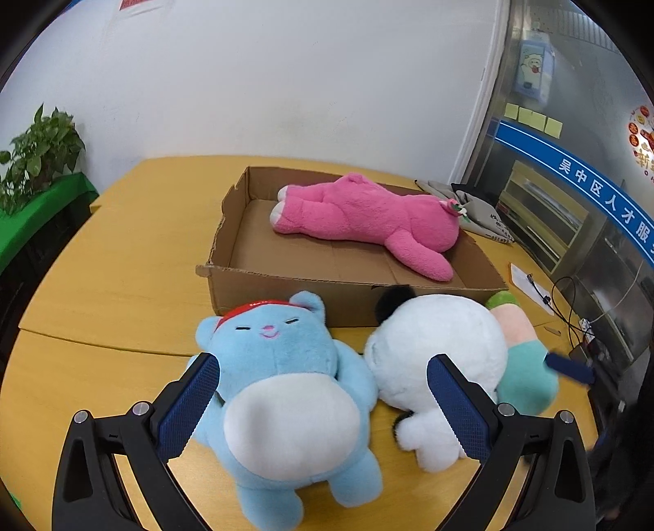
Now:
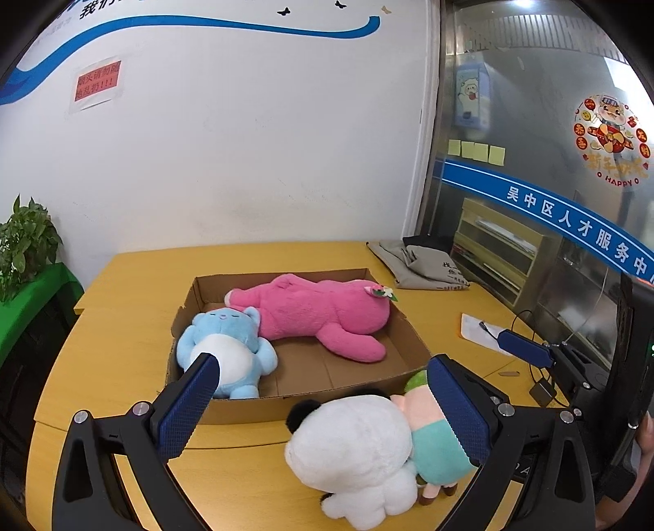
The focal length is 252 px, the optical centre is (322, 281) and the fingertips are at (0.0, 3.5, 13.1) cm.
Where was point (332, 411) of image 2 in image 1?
[437, 299]
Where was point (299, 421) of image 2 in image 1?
[393, 308]
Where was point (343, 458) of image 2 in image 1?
[456, 354]
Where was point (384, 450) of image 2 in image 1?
[494, 353]
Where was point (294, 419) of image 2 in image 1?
[385, 307]
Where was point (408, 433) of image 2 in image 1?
[505, 345]
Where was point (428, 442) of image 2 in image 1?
[517, 364]
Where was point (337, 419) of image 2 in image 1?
[444, 307]
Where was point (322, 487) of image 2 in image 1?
[410, 396]
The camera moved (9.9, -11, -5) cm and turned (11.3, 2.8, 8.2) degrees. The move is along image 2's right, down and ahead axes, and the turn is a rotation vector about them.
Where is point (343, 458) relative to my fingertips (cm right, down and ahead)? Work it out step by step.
Match in image 1: (456, 354)
Lens distortion: too large to triangulate
Estimated depth ≈ 22.9 cm
Right of the camera ≈ 2.3 cm
Down from the camera ≈ 19.7 cm
Offset = (right, down, depth) − fingertips = (2.3, 19.7, 22.9) − (0.0, 3.5, 13.1) = (2.3, 16.2, 9.8) cm
Between the fingers? no
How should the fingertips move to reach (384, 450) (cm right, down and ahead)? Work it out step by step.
Match in image 1: (494, 353)
Lens distortion: too large to triangulate
Estimated depth ≈ 23.5 cm
Right of the camera ≈ 7.1 cm
Down from the camera ≈ 19.5 cm
Offset = (right, down, depth) − fingertips = (7.1, 19.5, 23.5) − (0.0, 3.5, 13.1) = (7.1, 16.0, 10.4) cm
Between the fingers? no
